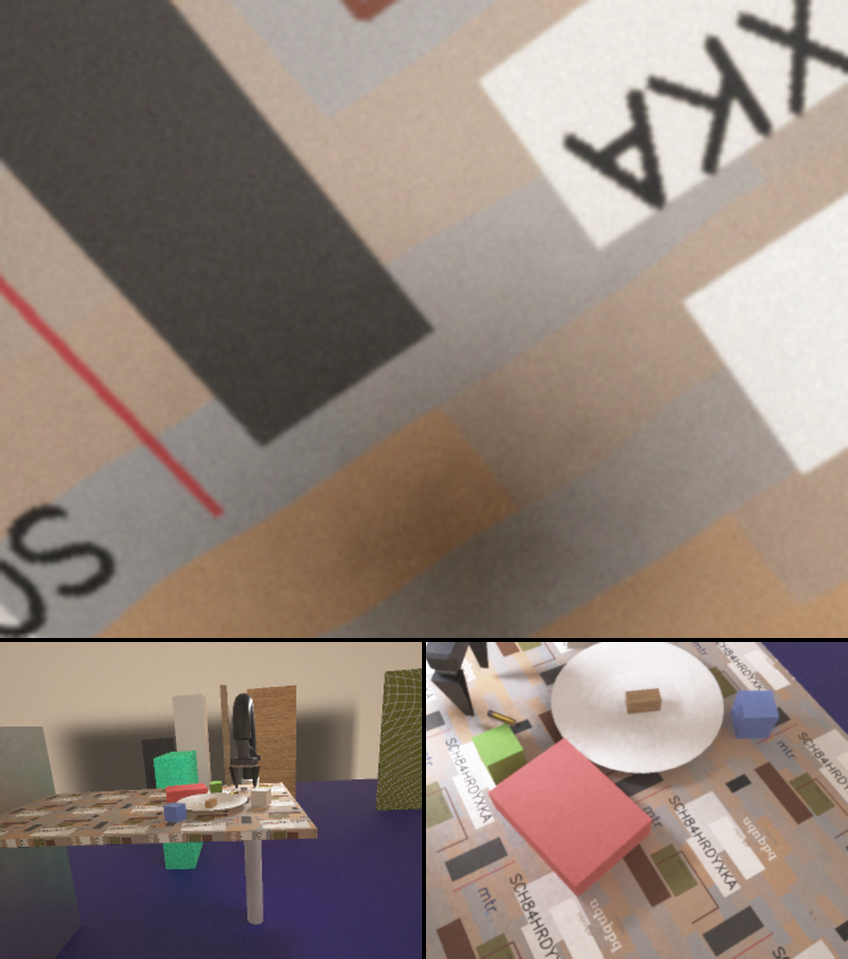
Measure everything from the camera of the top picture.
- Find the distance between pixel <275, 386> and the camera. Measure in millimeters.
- Around 141 mm
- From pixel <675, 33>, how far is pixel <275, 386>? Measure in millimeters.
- Around 69 mm
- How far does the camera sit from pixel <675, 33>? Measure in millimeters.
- Around 119 mm
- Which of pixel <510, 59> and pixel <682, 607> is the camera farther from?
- Pixel <682, 607>
